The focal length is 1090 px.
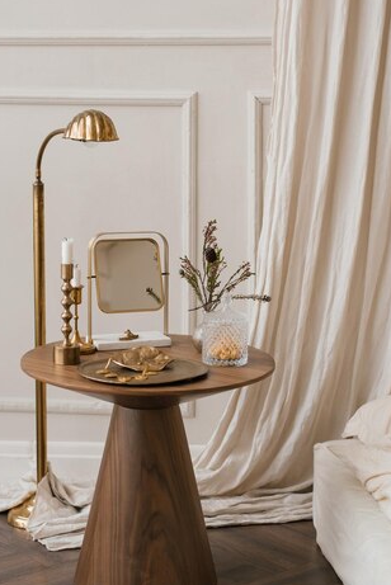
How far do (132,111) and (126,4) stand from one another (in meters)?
0.31

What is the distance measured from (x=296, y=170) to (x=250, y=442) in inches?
32.2

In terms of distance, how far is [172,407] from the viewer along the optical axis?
2.55m

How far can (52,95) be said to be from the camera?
3.24 meters

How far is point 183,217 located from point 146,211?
0.37 ft

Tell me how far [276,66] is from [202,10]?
30 cm

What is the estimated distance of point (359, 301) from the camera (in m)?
3.20

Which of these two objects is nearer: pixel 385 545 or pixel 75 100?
pixel 385 545

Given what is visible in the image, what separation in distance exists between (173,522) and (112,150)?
4.06 ft

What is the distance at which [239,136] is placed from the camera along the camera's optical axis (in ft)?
10.7

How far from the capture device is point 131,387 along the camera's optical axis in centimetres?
240

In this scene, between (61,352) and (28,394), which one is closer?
(61,352)

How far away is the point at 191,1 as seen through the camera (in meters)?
3.21

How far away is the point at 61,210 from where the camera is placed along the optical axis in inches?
130

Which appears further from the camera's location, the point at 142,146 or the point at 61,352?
the point at 142,146

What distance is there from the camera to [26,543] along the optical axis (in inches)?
116

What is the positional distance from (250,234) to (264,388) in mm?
466

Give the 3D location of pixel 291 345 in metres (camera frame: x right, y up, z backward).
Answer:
(0.28, -0.16, -3.19)

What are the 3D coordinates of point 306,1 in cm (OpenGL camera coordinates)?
(31, 81, -304)

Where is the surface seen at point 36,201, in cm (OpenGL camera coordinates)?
(-43, 25, -294)

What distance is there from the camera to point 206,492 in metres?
3.20
